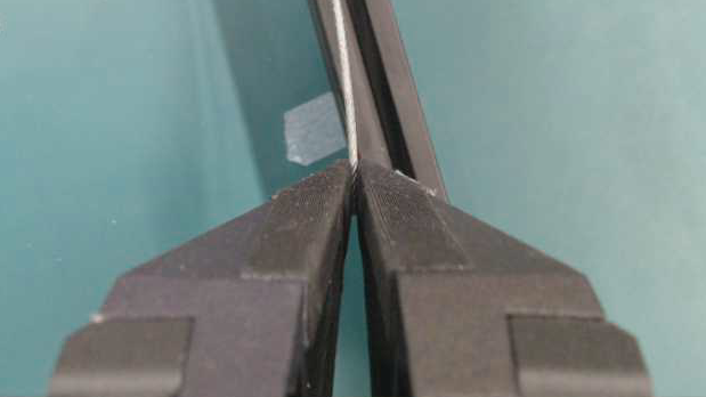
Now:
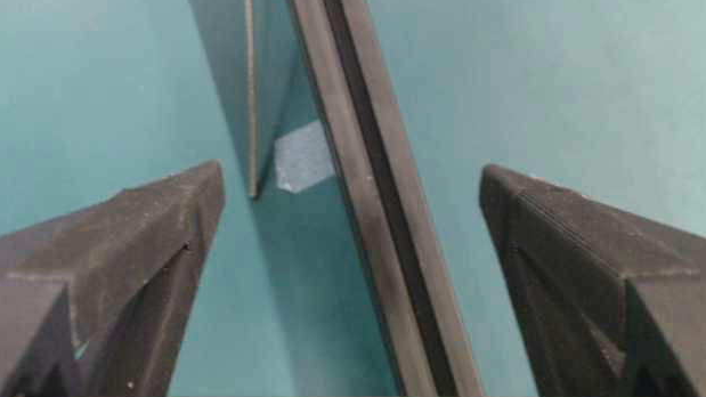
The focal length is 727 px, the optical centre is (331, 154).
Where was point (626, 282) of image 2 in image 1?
on the gripper
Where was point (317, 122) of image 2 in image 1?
[328, 94]
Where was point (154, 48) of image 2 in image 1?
[164, 18]
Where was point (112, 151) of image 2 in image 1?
[121, 121]
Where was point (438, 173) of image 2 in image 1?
[448, 149]
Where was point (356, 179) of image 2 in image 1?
[370, 152]
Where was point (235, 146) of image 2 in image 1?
[245, 118]
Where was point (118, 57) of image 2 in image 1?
[127, 27]
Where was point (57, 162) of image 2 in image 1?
[66, 132]
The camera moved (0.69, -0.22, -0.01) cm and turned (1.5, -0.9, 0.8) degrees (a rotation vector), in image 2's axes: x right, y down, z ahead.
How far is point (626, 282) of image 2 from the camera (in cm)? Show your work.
In image 1: it moves with the camera, so can't triangulate
Depth ~ 9.3 cm
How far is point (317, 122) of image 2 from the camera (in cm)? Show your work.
In image 1: (328, 94)
Lens distortion: small
Without the rotation = (328, 94) rotated by (-1.5, 0.9, -0.8) degrees = (339, 113)
Disparity in x = 339 - 317 = 22 px
Pixels from centre = 339 - 331 = 8 px
Depth = (focal length * move right - pixels from centre * move ahead) / disparity = (727 * 0.69 - 8 * (-0.01)) / 22 = (501.63 - (-0.08)) / 22 = 501.71 / 22 = 22.8 cm
